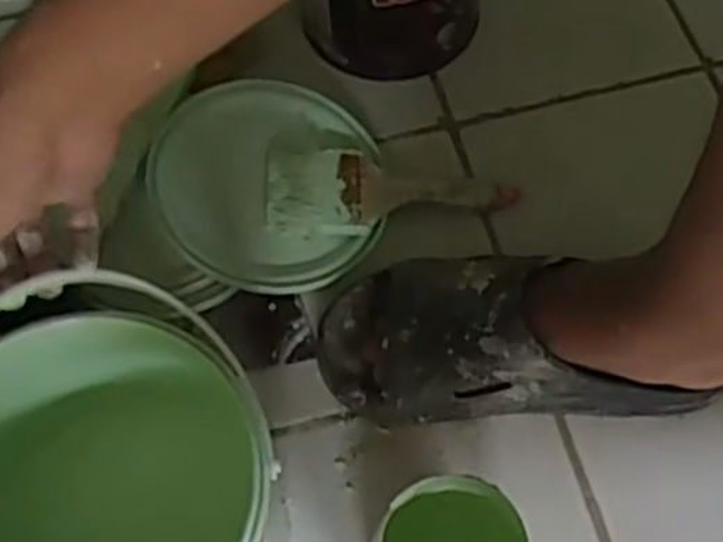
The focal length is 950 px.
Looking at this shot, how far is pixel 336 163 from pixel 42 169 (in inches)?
13.60

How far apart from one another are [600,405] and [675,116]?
249 mm

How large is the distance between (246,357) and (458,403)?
0.150 meters

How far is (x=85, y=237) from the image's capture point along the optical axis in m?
0.489

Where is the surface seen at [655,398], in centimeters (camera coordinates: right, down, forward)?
(19.0, 8.3, 62.0)

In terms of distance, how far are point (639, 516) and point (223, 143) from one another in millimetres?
391

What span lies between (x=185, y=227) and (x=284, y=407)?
14.6 centimetres

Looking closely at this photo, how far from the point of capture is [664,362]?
584mm

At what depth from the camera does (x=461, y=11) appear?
73.9 centimetres

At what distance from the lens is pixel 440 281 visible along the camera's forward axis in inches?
24.42

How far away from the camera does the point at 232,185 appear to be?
693mm

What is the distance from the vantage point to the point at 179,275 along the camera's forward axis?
668mm

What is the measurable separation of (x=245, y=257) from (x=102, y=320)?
20.1 centimetres

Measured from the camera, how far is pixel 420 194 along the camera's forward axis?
70.5 cm

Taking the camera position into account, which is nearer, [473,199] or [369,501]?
[369,501]

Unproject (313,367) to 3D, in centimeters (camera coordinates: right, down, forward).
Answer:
(-3.4, 6.7, 66.3)

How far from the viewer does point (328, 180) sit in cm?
70.1

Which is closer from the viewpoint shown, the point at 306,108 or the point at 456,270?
the point at 456,270

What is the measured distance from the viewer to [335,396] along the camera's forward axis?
0.640m

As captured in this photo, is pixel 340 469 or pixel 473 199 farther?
pixel 473 199

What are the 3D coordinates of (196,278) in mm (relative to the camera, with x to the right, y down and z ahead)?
(-115, 5, 666)
